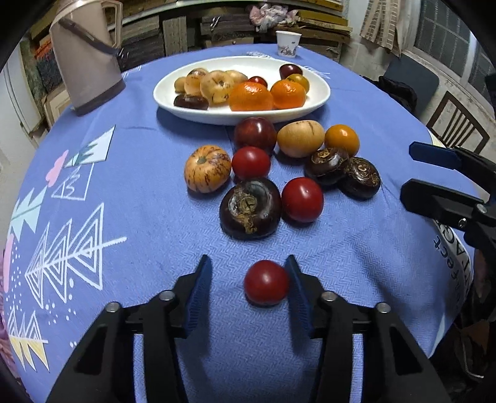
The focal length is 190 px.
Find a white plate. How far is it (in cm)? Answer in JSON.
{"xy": [319, 92], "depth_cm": 22.9}
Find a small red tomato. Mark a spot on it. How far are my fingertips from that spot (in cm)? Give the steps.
Where the fingertips would meet: at (248, 260), depth: about 13.1 cm
Small red tomato: at (266, 287), depth: about 9.9 cm
Ahead = object depth - fingertip depth = 9.9 - 13.1 = -3.2 cm
Right of the fingertips: about 1.0 cm
Down from the fingertips: about 0.7 cm
Distance = sqrt(ahead^2 + right^2 + down^2) = sqrt((-3.2)^2 + 1.0^2 + 0.7^2) = 3.4 cm
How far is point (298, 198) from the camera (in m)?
0.126
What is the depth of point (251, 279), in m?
0.103
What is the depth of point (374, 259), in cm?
12.5
